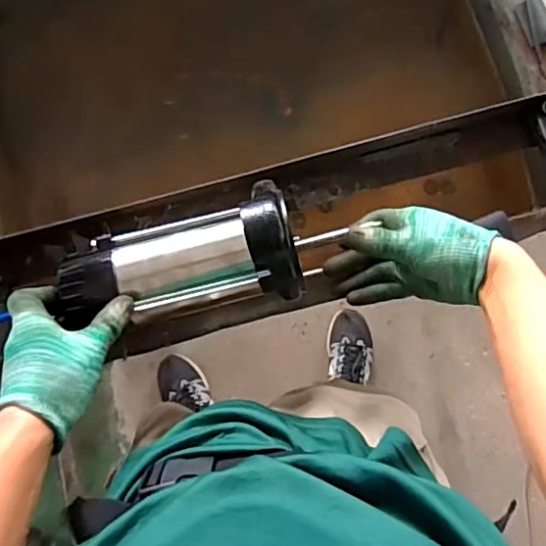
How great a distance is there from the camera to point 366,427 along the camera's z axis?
569mm

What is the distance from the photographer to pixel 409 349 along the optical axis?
1.399 meters

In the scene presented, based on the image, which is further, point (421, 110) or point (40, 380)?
point (421, 110)

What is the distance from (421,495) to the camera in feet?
1.324

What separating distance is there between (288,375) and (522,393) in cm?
99.1

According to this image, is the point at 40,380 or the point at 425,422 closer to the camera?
the point at 40,380

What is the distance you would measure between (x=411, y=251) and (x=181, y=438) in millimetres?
248

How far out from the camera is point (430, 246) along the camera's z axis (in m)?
0.495

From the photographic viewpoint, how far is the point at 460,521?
1.307 ft

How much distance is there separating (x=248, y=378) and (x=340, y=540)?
1.067 meters

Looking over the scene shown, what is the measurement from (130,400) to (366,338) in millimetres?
588

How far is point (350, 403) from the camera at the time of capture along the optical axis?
0.609 metres

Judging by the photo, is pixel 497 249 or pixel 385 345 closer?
pixel 497 249

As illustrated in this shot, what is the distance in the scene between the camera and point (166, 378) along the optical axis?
137.9 cm

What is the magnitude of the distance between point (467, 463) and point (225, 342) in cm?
63.1

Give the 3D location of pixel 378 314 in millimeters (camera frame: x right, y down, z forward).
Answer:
(265, 97, 1398)

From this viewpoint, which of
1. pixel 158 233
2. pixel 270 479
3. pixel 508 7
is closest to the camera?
pixel 270 479

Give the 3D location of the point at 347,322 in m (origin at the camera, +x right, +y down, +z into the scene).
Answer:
(0.181, 0.114, 1.358)

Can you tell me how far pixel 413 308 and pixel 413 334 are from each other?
65 millimetres

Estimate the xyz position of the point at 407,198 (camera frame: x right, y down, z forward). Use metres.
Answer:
(0.200, -0.111, 0.815)

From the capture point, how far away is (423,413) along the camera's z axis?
1403mm

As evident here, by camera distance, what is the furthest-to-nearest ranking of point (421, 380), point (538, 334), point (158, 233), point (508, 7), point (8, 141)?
point (421, 380) → point (8, 141) → point (508, 7) → point (158, 233) → point (538, 334)

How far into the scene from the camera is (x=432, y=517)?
0.399m
